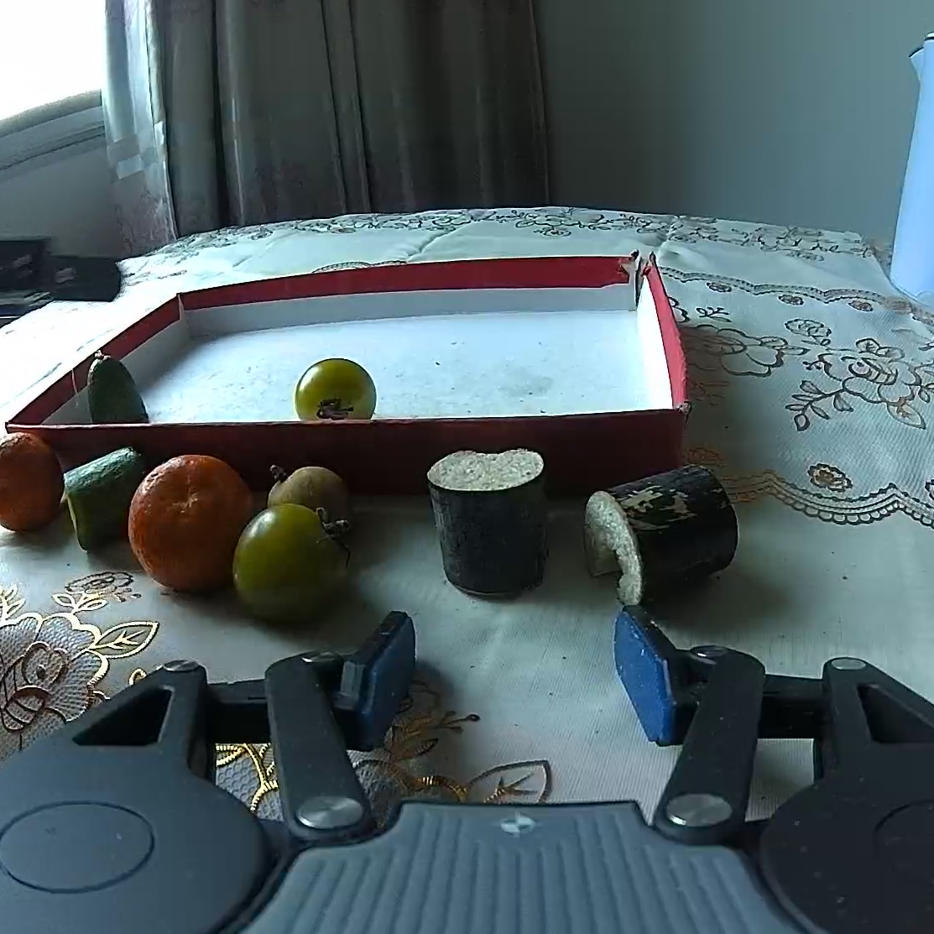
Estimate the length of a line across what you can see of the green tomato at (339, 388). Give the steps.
Physical span ≈ 3.4 cm
Endpoints: (294, 389), (375, 388)
Span in pixels = √((375 - 294)² + (389 - 388)²) = 81 px
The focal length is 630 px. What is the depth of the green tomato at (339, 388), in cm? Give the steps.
Depth = focal length · physical span / span in pixels = 630 · 3.4 / 81 = 26.4 cm
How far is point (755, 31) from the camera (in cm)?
86.5
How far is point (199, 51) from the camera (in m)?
0.691
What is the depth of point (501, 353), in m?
0.327
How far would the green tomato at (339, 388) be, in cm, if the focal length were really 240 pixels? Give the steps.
Depth = focal length · physical span / span in pixels = 240 · 3.4 / 81 = 10.1 cm
